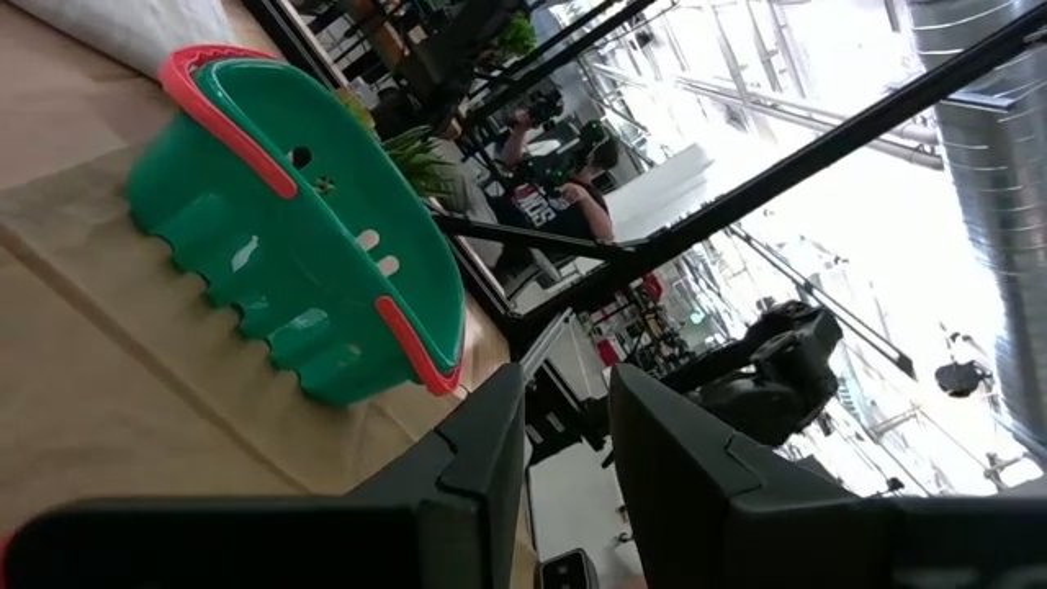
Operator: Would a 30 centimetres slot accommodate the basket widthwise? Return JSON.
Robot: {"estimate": true}
